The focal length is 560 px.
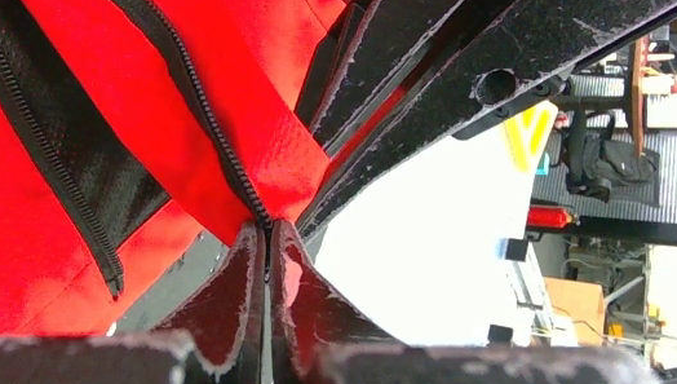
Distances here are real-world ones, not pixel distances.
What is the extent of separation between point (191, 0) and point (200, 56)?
0.015m

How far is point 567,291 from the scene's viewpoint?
3.265 meters

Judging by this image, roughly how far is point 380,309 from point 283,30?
0.215 meters

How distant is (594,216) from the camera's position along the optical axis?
4198mm

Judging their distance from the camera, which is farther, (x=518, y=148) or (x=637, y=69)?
(x=637, y=69)

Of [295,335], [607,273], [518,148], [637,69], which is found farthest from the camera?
[607,273]

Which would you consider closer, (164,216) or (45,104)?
(45,104)

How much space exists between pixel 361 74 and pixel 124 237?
0.400 feet

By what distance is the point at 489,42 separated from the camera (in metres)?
0.129

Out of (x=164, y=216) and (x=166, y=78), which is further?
(x=164, y=216)

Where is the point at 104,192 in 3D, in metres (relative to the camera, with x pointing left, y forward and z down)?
(0.087, 0.198, 0.000)

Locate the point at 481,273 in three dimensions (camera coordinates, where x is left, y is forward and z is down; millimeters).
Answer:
(-152, 629, 87)

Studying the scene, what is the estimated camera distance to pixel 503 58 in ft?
0.429

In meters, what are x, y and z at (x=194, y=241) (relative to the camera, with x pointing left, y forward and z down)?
(0.064, 0.244, 0.022)

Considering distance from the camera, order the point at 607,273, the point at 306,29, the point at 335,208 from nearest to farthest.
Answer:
the point at 335,208 → the point at 306,29 → the point at 607,273

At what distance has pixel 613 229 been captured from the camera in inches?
162.91

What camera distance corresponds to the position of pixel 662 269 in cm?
449.2

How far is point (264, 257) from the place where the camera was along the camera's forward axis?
11.8cm

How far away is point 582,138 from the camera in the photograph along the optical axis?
382.7cm

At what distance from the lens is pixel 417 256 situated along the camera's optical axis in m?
0.467

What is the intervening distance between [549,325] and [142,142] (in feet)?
2.745

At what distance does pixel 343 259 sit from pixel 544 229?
421.5 cm

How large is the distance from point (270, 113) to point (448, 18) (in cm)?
4.8
